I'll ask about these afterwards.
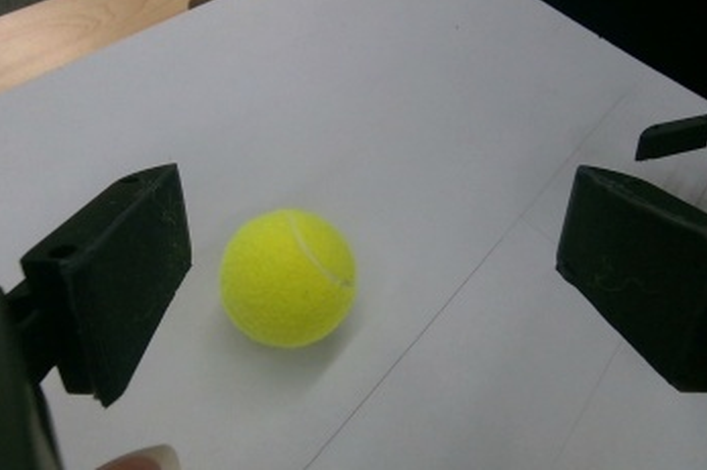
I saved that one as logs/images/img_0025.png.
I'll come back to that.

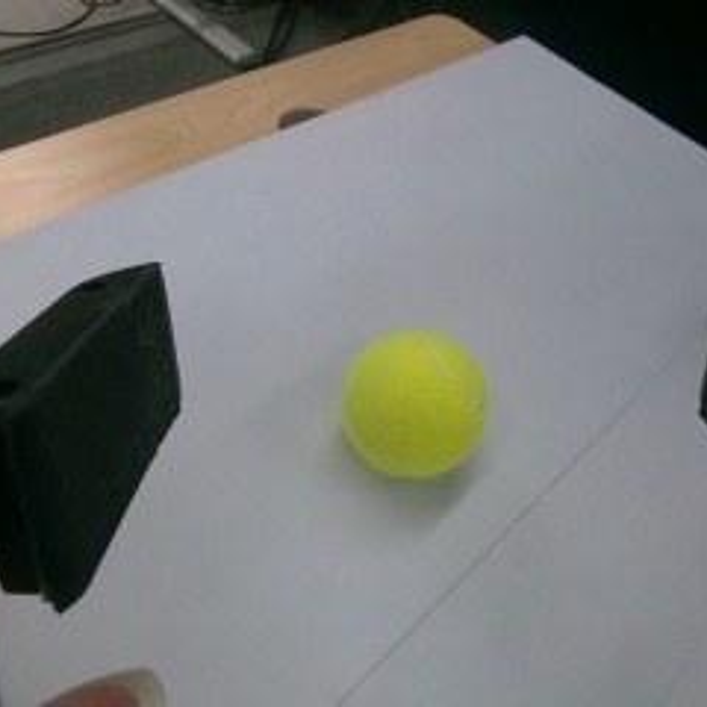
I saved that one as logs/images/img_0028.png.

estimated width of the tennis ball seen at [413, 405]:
0.06 m
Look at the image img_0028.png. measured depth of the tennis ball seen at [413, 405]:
0.26 m
